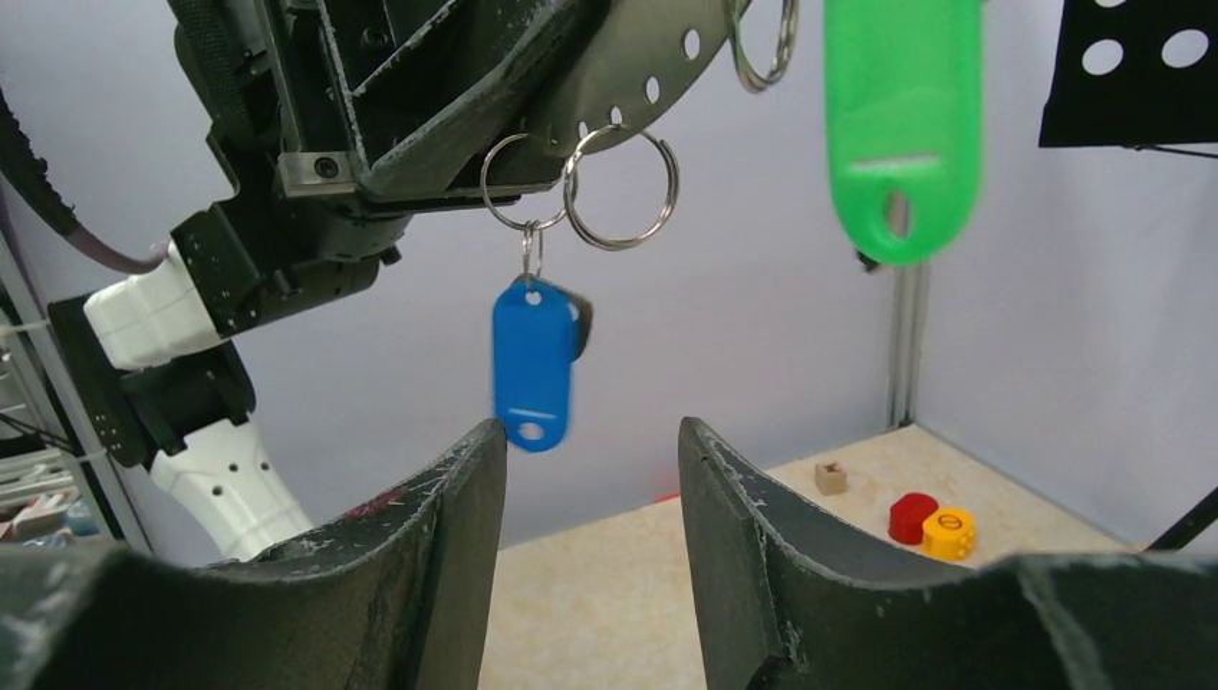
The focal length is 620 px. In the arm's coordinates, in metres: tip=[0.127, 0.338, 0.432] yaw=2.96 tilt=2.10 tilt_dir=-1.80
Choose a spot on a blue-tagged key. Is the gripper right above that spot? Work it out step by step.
Blue-tagged key: pixel (530, 319)
Going straight down, the gripper lands at: (592, 434)
Gap right in the picture ≈ -0.012 m
Gap up in the picture ≈ 0.009 m
Picture right, in the arm's axes = (cos(yaw), sin(yaw)) = (cos(2.96), sin(2.96)) = (-0.984, 0.181)
Picture up, in the arm's axes = (-sin(yaw), cos(yaw)) = (-0.181, -0.984)
Move = gap right × picture right + gap up × picture up = -0.012 × (-0.984, 0.181) + 0.009 × (-0.181, -0.984) = (0.010, -0.011) m
Target = tip + move = (0.127, 0.338) + (0.010, -0.011) = (0.137, 0.327) m
Length of the move = √(0.010² + (-0.011)²) = 0.015 m
Lined up (within 0.02 m)? 0.015 < 0.02, so yes
